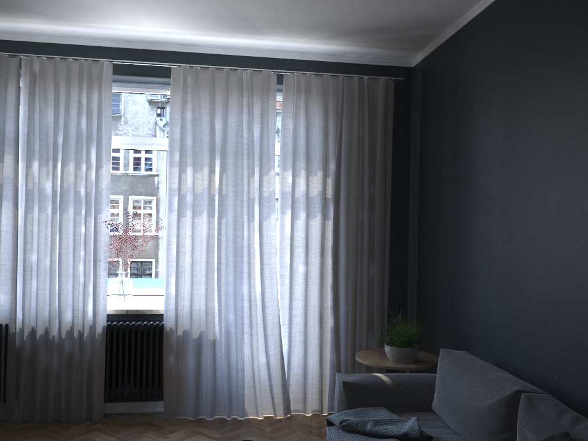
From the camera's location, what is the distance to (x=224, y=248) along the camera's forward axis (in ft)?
14.2

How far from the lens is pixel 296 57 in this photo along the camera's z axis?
183 inches

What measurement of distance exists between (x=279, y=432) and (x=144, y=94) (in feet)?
9.72

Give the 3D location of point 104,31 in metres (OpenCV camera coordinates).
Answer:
(-1.46, -1.46, 4.24)

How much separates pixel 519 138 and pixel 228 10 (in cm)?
210

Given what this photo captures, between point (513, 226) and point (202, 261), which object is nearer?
point (513, 226)

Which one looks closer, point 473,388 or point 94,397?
point 473,388

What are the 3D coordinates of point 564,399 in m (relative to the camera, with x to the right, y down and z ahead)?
(1.30, 0.86, 2.61)

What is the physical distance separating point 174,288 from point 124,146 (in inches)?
51.0

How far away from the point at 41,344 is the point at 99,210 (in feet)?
3.62

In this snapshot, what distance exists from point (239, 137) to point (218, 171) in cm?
31

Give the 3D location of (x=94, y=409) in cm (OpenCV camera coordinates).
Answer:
(-152, 145, 419)

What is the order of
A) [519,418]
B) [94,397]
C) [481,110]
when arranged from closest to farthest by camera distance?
[519,418] < [481,110] < [94,397]

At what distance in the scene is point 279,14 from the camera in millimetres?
3820

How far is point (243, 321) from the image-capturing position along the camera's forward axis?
4.35 metres

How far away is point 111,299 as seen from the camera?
4.42 m

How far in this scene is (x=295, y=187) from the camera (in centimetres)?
441

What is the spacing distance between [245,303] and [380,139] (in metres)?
1.74

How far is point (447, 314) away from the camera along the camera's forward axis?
3.97 metres

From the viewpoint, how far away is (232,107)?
440 cm

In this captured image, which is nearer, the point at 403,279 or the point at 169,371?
the point at 169,371

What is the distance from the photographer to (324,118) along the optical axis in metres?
4.49

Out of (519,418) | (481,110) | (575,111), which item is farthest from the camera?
(481,110)
